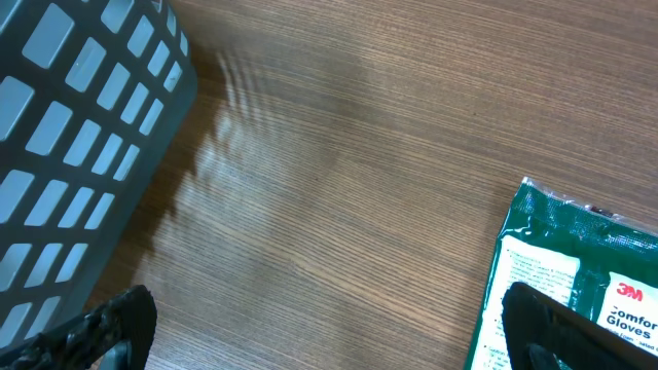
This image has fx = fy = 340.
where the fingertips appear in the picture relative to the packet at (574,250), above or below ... below
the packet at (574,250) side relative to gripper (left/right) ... right
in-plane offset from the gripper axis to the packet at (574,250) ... right by 17.3 cm; down by 7.1 cm
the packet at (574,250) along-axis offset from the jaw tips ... 12.0 cm
